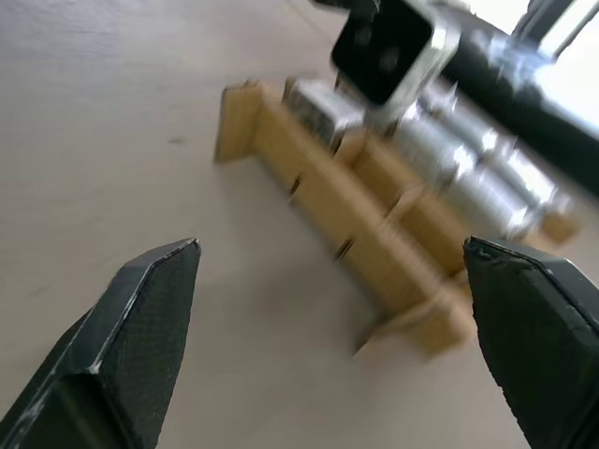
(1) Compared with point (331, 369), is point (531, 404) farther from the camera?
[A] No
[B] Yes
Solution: [A]
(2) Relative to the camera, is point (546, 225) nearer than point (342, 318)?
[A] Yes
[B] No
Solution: [B]
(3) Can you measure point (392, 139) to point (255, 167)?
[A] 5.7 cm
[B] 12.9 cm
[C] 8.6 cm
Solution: [C]
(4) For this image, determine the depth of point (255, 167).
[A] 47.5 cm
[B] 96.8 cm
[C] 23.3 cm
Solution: [C]
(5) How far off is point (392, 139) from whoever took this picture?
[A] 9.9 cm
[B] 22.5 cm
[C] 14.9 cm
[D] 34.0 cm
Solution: [B]
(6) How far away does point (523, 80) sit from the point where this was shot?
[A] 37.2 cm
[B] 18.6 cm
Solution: [A]
